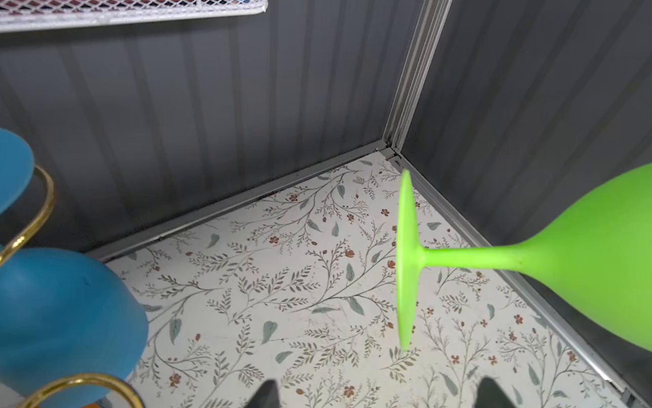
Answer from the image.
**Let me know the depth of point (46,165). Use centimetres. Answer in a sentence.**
The depth is 44.3 cm.

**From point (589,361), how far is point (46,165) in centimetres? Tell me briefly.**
approx 80.3 cm

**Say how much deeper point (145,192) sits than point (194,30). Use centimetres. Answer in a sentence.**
Point (145,192) is farther by 11.4 cm.

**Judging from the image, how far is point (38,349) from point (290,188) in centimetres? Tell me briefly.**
About 45.4 cm apart.

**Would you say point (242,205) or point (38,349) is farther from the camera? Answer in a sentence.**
The farther one is point (242,205).

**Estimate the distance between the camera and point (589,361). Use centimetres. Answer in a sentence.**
Point (589,361) sits about 50.2 cm away.

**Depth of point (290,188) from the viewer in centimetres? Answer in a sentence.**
I'd estimate 65.0 cm.

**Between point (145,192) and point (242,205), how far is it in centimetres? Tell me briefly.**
Close to 14.1 cm.

